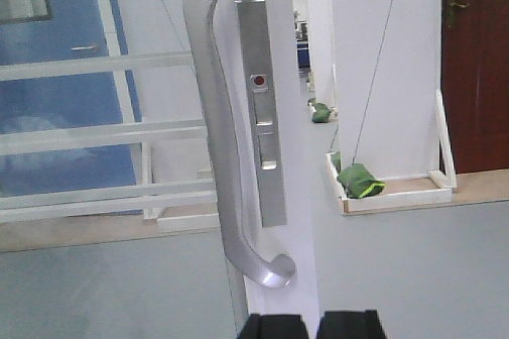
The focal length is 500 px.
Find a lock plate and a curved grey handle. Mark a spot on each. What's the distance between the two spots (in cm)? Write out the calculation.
Lock plate: pixel (264, 111), depth ≈ 48.6 cm
Curved grey handle: pixel (234, 151), depth ≈ 45.5 cm
Difference across the image ≈ 5.0 cm
Depth difference = 48.6 − 45.5 = 3.1 cm
Distance = √(difference across the image² + depth difference²) = √(5.0² + 3.1²) = 5.9 cm
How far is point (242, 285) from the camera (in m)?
0.607
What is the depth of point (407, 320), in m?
1.852
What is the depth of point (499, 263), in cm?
220.3
